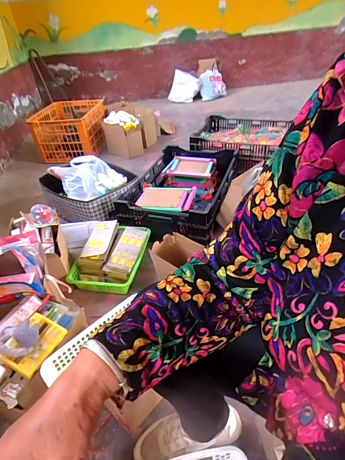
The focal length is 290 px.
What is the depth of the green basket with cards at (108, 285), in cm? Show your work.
Endpoints: (66, 281), (150, 230)
Actual size ≈ 36.7 cm
Size in the image = sqrt((150 - 66)^2 + (281 - 230)^2) = 98 px
Distance = focal length * actual size / size in the image = 290 * 36.7 / 98 = 108.6 cm
